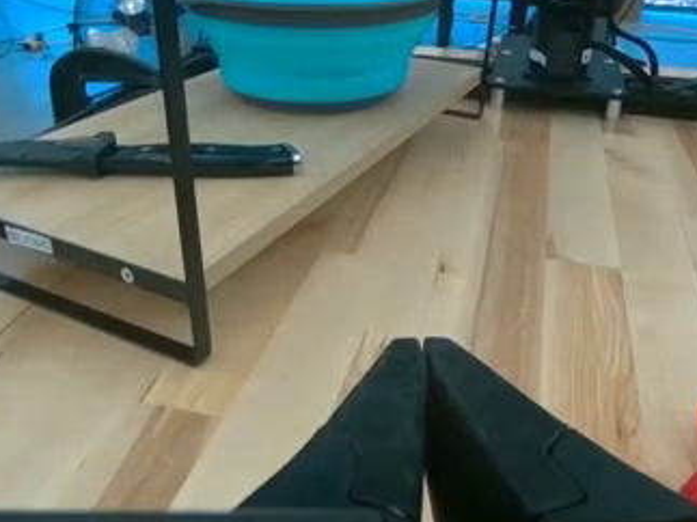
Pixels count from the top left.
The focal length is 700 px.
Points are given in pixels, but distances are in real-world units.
Straight-line distance, the spot at pixel (141, 218) to the spot at pixel (676, 328): 28.4 cm.
From the lens, the spot at pixel (31, 67) is about 346.5 cm away.
Of the spot at pixel (141, 458) and the spot at pixel (603, 374), the one nearer the lens is the spot at pixel (141, 458).
Measured from the camera, the farther of the spot at pixel (695, 417) and the spot at pixel (676, 328) is the spot at pixel (676, 328).
Looking through the camera, the spot at pixel (633, 270) is about 41.0 cm away.
From where the picture was taken, the spot at pixel (141, 218) is about 36.1 cm away.
